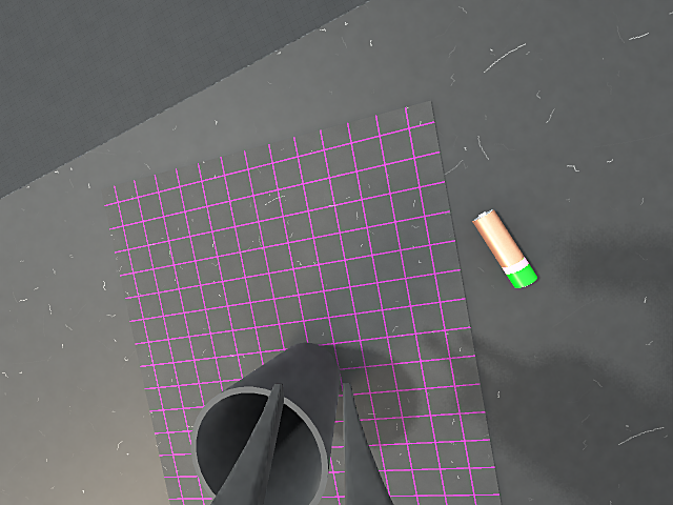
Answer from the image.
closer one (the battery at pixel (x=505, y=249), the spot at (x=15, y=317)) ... battery at pixel (x=505, y=249)
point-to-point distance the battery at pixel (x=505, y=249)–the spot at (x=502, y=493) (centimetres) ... 17
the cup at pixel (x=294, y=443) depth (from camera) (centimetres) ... 20
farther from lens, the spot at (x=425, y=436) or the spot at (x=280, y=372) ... spot at (x=425, y=436)
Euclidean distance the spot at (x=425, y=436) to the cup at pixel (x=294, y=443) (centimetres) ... 9
